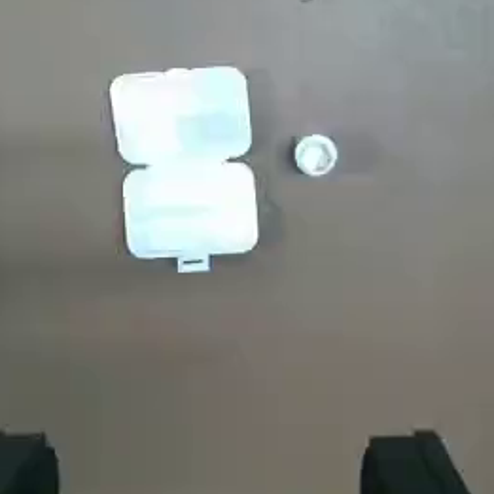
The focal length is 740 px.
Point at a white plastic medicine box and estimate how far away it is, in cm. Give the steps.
Pixel: (182, 122)
Edges: (176, 71), (195, 271)
Apparent span = sqrt((195 - 176)^2 + (271 - 71)^2) = 201 px
True span ≈ 16.3 cm
Distance from the camera = focal length * true span / apparent span = 740 * 16.3 / 201 = 60.0 cm
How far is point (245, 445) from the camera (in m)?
0.682
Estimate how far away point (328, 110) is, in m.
0.614
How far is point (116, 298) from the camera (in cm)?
65.0
